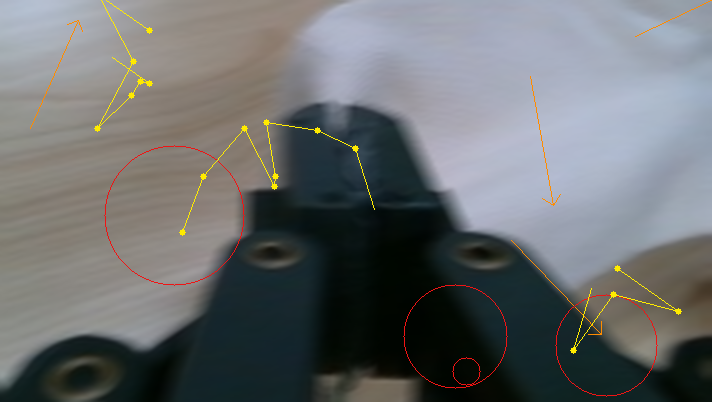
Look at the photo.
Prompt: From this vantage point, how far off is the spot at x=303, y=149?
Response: The photo places the spot at x=303, y=149 at a depth of 93 millimetres.

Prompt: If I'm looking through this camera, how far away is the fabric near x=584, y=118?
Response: By my estimate, the fabric near x=584, y=118 is 162 millimetres from the camera.

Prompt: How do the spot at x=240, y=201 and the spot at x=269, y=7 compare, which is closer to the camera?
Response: Out of the spot at x=240, y=201 and the spot at x=269, y=7, closest to the camera is the spot at x=240, y=201.

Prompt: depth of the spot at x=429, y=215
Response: The camera sees the spot at x=429, y=215 at a depth of 80 millimetres.

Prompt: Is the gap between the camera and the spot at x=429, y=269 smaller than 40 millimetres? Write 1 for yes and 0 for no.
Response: 0

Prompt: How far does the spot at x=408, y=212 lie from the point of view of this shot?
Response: The spot at x=408, y=212 is at a depth of 81 millimetres.

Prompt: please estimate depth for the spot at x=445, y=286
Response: The spot at x=445, y=286 sits 72 millimetres from the camera.

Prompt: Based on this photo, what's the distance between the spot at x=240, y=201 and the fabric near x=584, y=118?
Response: The spot at x=240, y=201 and the fabric near x=584, y=118 are 95 millimetres apart.

